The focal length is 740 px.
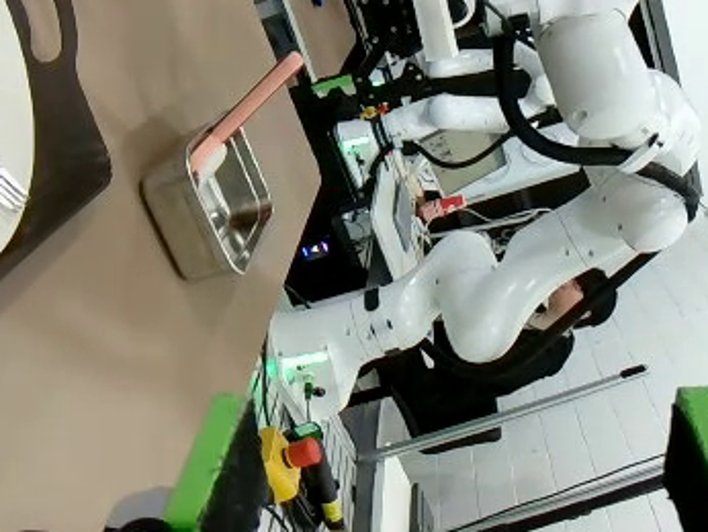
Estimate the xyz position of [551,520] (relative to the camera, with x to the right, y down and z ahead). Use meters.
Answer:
(0.239, 0.324, 0.878)

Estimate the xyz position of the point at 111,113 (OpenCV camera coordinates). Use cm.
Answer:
(-21.3, -12.8, 61.7)

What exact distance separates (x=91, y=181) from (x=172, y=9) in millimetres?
376

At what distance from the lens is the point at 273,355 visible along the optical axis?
1198 mm

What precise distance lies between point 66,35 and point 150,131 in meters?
0.181

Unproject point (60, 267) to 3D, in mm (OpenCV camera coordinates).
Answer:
(-203, 4, 488)

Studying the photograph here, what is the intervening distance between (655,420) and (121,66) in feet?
10.793

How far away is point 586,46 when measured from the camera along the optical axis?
642 millimetres

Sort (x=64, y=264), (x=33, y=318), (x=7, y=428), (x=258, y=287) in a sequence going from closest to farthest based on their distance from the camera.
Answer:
(x=7, y=428)
(x=33, y=318)
(x=64, y=264)
(x=258, y=287)

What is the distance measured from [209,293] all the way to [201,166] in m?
0.127

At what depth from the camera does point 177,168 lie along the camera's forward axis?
616mm

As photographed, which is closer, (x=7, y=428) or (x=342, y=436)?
(x=7, y=428)

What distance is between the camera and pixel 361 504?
1384 mm

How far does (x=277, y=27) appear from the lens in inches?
85.73

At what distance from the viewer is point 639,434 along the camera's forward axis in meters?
3.302

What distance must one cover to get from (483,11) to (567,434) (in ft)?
10.625

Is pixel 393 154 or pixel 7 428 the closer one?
pixel 7 428

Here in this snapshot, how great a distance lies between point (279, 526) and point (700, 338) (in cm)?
332.6

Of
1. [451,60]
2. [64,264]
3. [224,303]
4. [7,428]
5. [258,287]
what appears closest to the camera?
[7,428]

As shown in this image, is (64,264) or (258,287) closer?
(64,264)

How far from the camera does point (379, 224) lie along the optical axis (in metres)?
2.391

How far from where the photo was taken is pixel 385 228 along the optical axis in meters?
2.451

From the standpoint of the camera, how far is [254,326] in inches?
31.43
